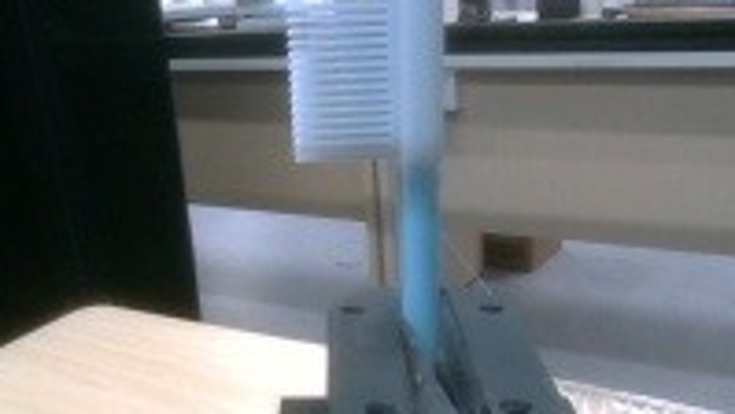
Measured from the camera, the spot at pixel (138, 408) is 51.2 cm away.
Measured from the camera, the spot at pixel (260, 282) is 247.7 cm away.
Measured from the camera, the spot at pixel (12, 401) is 53.1 cm away.
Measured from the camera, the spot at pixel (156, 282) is 154.1 cm away.
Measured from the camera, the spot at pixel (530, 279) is 240.1 cm away.
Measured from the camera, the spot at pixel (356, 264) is 257.1 cm away.
